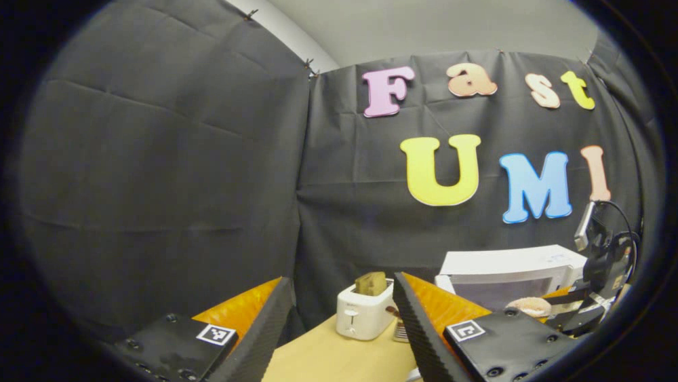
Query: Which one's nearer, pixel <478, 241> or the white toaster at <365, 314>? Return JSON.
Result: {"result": "white toaster at <365, 314>"}
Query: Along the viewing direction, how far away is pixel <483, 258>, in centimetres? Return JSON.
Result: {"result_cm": 52.9}
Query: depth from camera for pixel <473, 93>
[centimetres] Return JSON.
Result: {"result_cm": 83.3}
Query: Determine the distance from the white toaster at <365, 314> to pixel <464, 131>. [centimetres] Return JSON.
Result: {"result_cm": 90.1}
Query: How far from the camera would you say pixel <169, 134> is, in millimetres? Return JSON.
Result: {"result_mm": 523}
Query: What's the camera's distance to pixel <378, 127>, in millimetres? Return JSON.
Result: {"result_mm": 1010}
